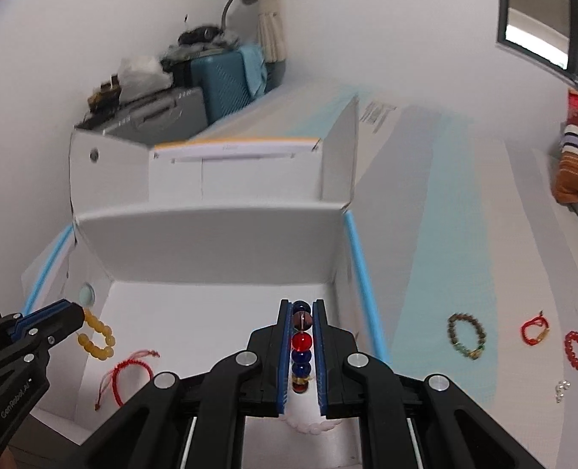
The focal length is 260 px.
Which is farther out, the bed @ [467, 231] or the spot at [343, 64]?
The spot at [343, 64].
I need the actual distance from the bed @ [467, 231] to the spot at [343, 64], not the on-screen one. No need to be exact.
975mm.
Now determine: the spot at [180, 162] or the spot at [259, 418], which is farther from the camera?
The spot at [180, 162].
Could you check which is nearer to the camera, the spot at [230, 196] or the spot at [487, 322]?
The spot at [487, 322].
Depth to the spot at [331, 358], please. No need to be exact.
76mm.
how far between the spot at [336, 138] and the spot at [259, 418]
No need to be exact.
352mm.
